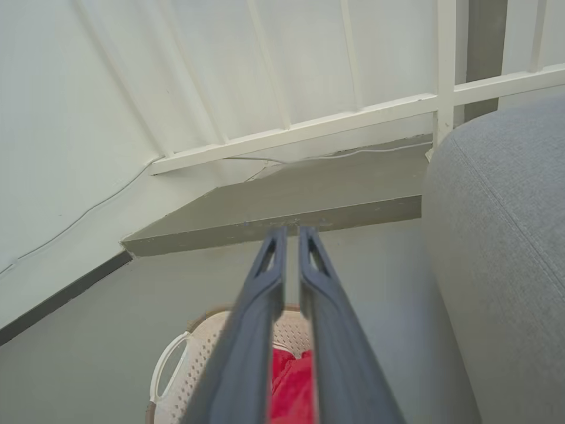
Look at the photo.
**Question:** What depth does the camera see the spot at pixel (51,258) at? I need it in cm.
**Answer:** I'd say 83.6 cm.

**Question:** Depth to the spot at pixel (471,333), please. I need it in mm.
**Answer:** The spot at pixel (471,333) sits about 313 mm away.

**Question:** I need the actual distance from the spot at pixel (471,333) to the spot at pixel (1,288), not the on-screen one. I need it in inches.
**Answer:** Just about 43.8 in.

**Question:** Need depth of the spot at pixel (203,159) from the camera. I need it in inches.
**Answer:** Roughly 34.6 in.

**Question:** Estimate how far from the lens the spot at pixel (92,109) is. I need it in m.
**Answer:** Approximately 0.778 m.

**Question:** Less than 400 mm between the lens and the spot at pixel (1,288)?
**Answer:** no

